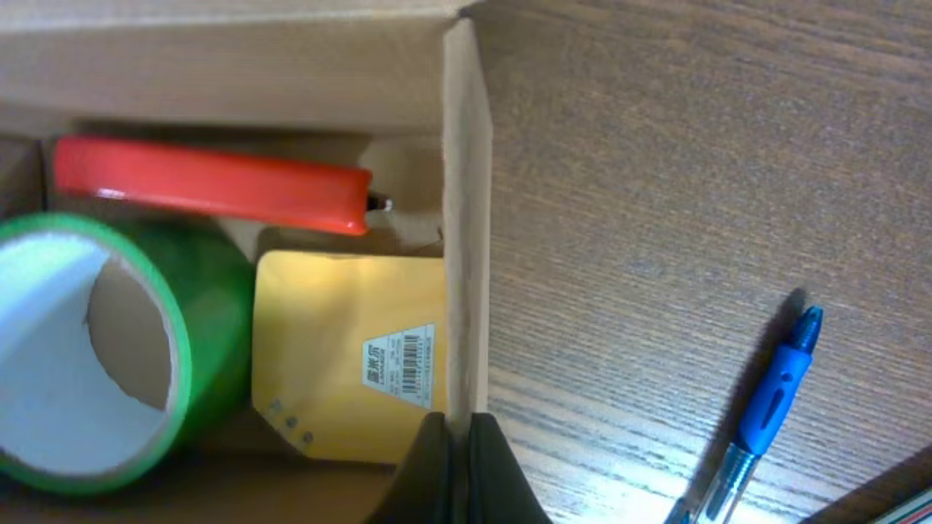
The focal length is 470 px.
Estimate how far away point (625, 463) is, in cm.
18.5
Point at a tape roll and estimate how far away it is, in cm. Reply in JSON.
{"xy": [127, 299], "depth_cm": 19.1}
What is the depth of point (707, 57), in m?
0.170
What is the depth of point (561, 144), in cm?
17.7
